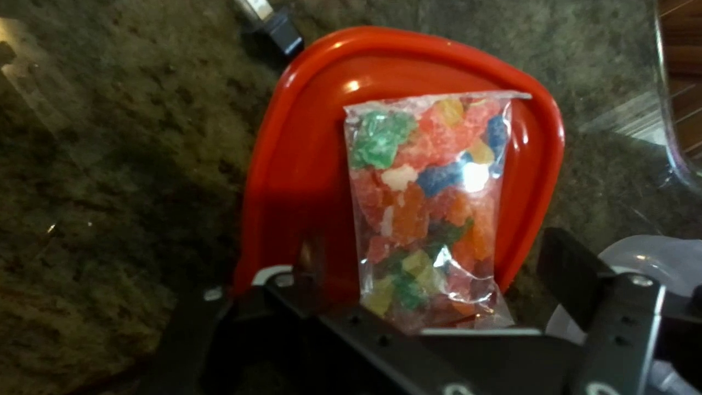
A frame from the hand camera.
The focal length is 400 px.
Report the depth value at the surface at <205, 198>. 19.7 centimeters
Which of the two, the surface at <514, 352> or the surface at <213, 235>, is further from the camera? The surface at <213, 235>
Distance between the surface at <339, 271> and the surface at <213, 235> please 6.7 centimeters
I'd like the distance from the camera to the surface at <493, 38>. 19.4 centimeters
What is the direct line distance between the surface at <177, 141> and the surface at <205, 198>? 3.0 centimeters
